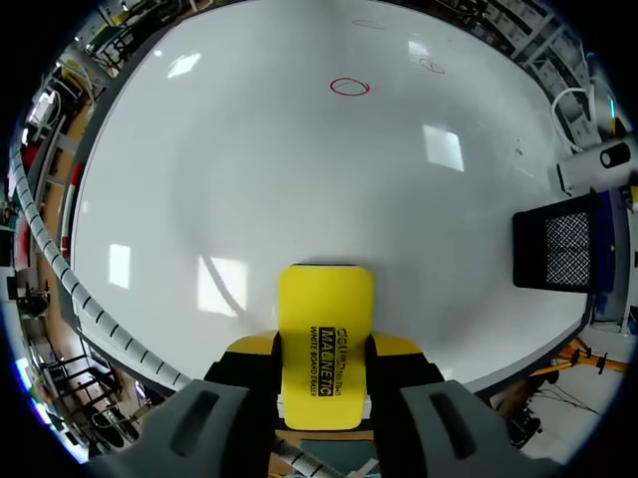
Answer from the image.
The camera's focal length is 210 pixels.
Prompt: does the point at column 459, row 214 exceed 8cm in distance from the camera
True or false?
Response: True

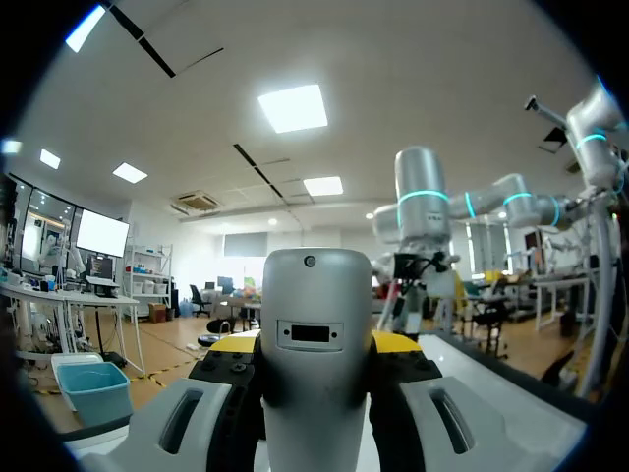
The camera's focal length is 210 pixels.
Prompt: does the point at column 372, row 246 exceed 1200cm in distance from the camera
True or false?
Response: False

